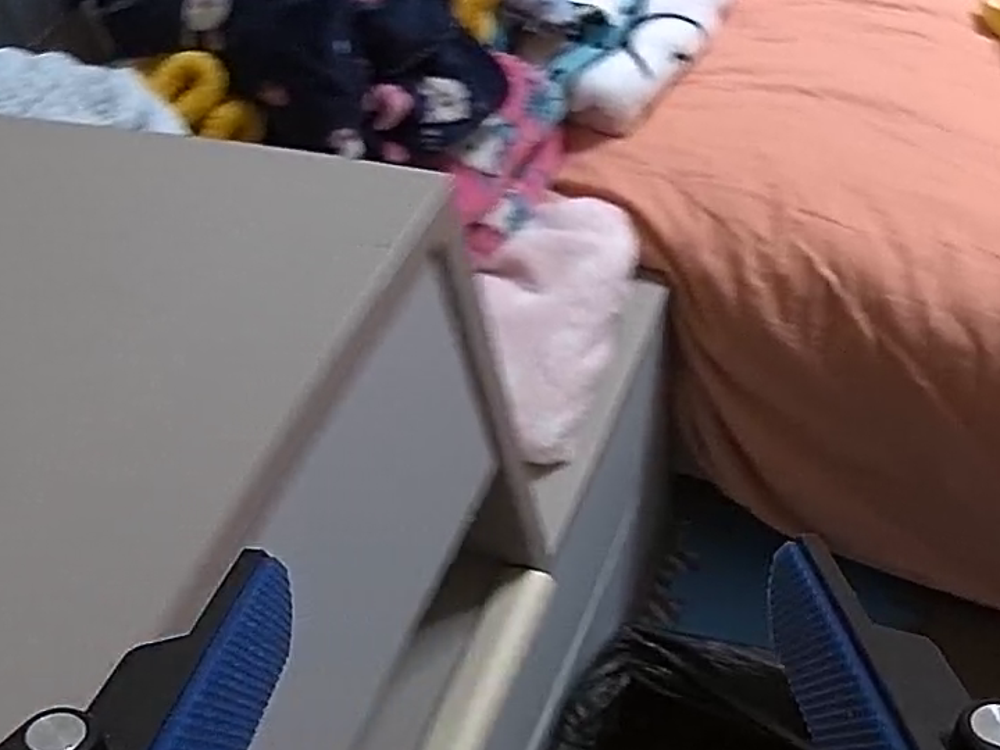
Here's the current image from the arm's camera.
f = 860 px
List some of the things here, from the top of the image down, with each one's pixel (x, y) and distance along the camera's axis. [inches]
1. yellow plush toy: [195, 84], 20.3 in
2. pink cloth: [503, 172], 25.5 in
3. pink cloth: [552, 296], 25.2 in

